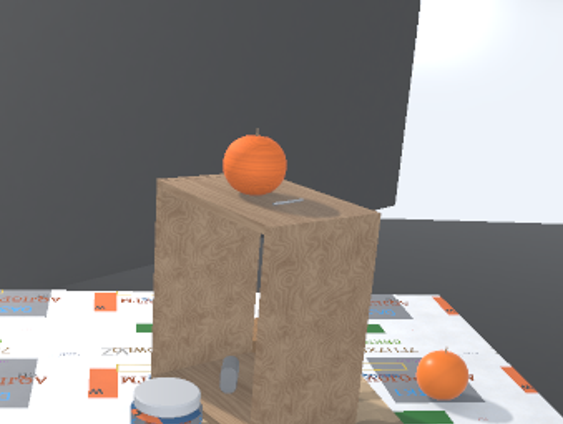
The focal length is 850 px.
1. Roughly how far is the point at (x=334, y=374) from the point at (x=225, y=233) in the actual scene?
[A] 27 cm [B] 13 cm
A
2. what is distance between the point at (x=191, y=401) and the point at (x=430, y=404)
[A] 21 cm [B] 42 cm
B
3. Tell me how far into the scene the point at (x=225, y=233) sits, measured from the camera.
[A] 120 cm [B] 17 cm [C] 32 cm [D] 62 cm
A
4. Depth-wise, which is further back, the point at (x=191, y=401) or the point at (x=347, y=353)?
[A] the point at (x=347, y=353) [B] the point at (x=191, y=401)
A
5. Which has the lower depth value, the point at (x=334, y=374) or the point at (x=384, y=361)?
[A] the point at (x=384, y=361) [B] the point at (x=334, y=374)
B
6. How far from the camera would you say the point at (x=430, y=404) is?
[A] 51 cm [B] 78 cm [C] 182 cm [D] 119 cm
D
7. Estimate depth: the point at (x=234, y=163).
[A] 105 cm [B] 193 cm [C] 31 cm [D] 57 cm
A
